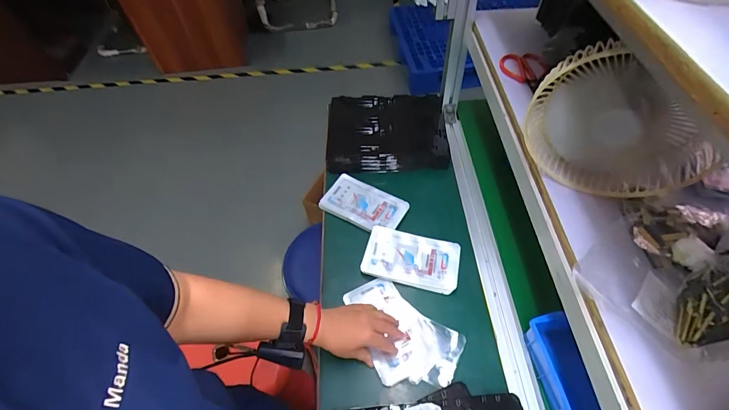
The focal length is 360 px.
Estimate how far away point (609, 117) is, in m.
0.391
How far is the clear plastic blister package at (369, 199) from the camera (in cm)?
75.3
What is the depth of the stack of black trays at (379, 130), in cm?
85.7
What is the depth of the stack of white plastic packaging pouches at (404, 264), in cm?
67.4
